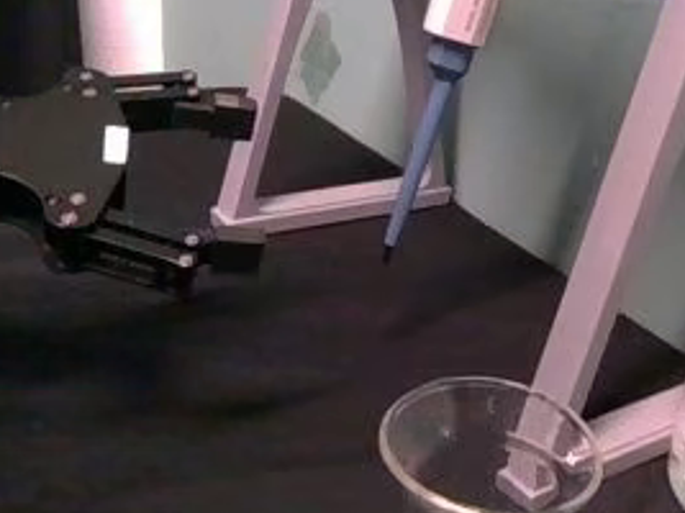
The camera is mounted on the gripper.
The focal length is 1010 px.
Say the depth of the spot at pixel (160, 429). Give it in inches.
17.7 inches

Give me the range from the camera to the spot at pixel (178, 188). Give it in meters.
0.688 meters

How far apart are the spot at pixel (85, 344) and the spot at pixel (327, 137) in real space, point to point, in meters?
0.350 meters

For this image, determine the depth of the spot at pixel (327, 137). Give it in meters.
0.807 meters

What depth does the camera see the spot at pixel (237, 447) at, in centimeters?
44.0 centimeters

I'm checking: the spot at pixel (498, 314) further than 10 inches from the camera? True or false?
true

